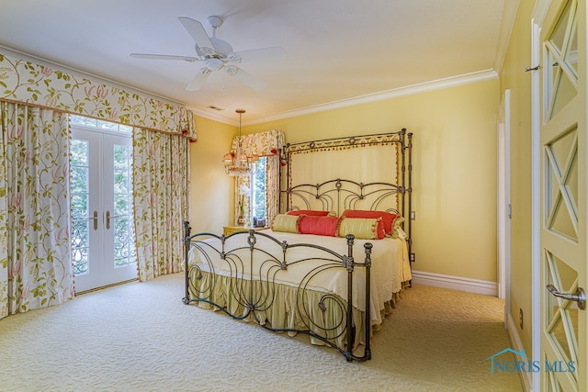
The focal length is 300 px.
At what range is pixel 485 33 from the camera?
9.18 ft

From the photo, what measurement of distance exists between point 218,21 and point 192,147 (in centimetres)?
290

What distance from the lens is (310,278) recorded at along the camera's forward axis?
252 cm

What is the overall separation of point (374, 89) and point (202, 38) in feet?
9.06

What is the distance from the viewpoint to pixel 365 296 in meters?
2.37

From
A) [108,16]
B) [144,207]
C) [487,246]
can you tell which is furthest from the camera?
[144,207]

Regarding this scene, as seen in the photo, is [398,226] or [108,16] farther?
[398,226]

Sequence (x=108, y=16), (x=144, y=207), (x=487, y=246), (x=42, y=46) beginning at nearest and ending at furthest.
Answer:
(x=108, y=16) < (x=42, y=46) < (x=487, y=246) < (x=144, y=207)

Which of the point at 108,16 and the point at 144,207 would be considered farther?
the point at 144,207

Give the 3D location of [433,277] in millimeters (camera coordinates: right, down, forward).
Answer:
(1896, 1114, 4051)

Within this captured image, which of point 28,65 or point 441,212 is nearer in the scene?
point 28,65

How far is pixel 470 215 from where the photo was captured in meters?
3.80

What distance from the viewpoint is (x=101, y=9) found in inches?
95.4

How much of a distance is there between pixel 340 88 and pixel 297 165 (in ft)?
5.07

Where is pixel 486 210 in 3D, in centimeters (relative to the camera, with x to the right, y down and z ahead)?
(240, 18, 370)

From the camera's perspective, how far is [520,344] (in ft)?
7.06

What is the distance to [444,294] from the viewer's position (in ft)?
12.2

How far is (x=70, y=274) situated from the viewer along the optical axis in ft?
11.7

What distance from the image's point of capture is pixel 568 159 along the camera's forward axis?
1096 millimetres

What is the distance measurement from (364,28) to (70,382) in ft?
11.8

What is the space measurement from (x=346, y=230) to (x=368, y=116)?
1.93 m

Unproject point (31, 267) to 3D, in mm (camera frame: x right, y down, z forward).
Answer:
(-2902, 793, 3291)

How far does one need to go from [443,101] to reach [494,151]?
2.99 feet
